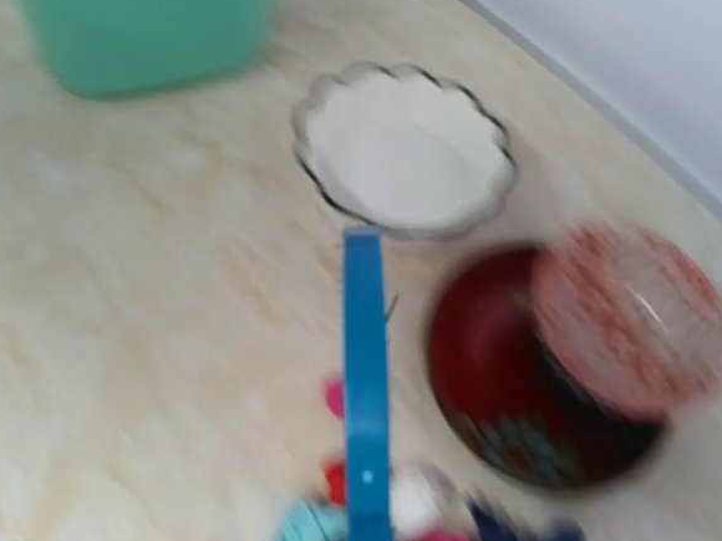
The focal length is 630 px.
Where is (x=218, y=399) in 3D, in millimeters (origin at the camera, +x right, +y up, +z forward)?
(-80, -73, 349)

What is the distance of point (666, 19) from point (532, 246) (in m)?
0.227

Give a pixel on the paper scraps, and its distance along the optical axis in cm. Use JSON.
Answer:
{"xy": [440, 534], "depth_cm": 31.8}

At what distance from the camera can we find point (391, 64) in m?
0.507

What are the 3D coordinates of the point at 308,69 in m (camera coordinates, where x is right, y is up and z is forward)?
(-0.042, 0.161, 0.493)

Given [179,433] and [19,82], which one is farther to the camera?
[19,82]

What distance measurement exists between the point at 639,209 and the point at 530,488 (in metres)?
0.242

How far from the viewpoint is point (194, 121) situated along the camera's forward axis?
0.452 m

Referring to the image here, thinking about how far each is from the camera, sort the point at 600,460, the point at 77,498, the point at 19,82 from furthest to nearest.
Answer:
the point at 19,82
the point at 600,460
the point at 77,498

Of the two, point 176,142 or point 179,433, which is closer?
point 179,433

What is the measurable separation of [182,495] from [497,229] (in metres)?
0.264

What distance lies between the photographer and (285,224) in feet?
1.359

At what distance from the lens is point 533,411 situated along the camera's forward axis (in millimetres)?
357

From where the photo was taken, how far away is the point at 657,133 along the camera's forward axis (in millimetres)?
512

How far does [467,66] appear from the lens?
516 mm

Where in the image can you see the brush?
[365,397]

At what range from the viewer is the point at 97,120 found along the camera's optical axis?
0.444 meters

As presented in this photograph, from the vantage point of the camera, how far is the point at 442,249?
1.366 feet

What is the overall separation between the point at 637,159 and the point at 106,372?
0.421 m
